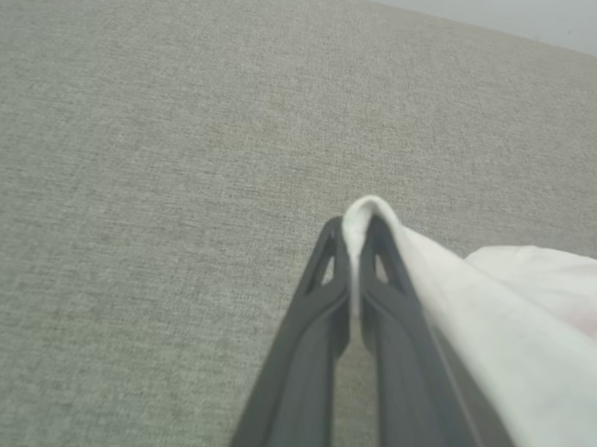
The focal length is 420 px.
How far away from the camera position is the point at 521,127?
0.25 m

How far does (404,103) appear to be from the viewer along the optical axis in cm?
25.5

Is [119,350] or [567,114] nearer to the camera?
[119,350]

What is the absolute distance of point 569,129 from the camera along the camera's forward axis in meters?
0.26

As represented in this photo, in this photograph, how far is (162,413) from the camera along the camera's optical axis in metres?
0.14

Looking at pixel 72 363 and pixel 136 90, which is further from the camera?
pixel 136 90

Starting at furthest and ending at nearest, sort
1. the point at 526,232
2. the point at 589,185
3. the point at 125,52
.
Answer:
the point at 125,52 > the point at 589,185 > the point at 526,232

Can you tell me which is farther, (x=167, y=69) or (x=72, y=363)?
(x=167, y=69)

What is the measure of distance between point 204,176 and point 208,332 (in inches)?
2.93

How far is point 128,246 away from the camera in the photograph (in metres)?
0.18

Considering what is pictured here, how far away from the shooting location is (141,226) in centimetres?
18.1

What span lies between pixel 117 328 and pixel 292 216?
78 millimetres

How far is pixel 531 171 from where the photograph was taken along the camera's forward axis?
0.738ft

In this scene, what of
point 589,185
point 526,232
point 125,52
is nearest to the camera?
point 526,232

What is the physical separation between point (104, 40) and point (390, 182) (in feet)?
0.64

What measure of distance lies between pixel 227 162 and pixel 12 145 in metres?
0.09

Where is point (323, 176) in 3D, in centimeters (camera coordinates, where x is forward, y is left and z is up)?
(20.7, -1.2, 2.3)

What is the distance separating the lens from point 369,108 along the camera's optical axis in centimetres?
24.7

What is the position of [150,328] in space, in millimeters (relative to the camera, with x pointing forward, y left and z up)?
(158, 51, -36)

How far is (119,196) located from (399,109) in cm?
16.0

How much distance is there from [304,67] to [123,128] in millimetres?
116

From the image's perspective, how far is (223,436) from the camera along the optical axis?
14.1cm

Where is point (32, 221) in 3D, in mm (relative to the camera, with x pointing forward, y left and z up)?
(180, 102, 1)
